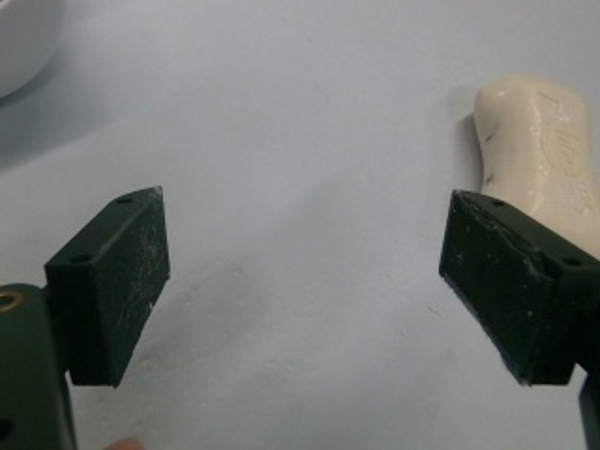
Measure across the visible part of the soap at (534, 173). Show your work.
True size ≈ 4.3 cm
Endpoints: (483, 183), (595, 163)
Size in pixels = √((595 - 483)² + (183 - 163)²) = 114 px
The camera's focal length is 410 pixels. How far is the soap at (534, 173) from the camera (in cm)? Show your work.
Distance from the camera = focal length · true size / size in pixels = 410 · 4.3 / 114 = 15.5 cm
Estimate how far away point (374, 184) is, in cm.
17.0
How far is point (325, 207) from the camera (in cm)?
16.1
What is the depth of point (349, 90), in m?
0.191
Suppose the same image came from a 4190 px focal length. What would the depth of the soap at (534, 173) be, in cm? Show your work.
Distance from the camera = focal length · true size / size in pixels = 4190 · 4.3 / 114 = 158.0 cm
